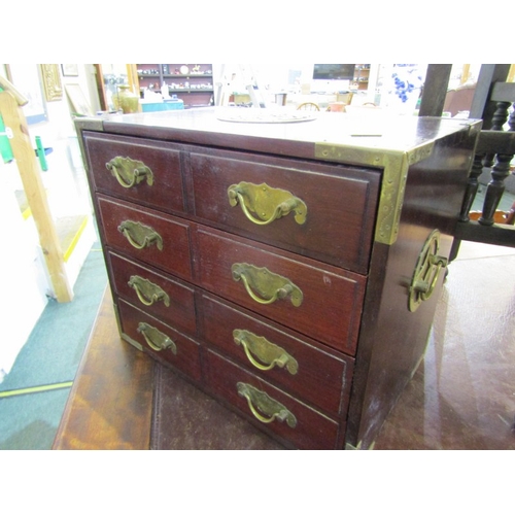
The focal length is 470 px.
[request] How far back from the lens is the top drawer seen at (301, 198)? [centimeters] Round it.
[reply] I'd say 39 cm.
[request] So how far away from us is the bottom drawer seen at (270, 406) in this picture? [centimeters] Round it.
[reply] Looks like 51 cm.
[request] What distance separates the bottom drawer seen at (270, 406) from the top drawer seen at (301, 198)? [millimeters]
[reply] Around 238 mm.
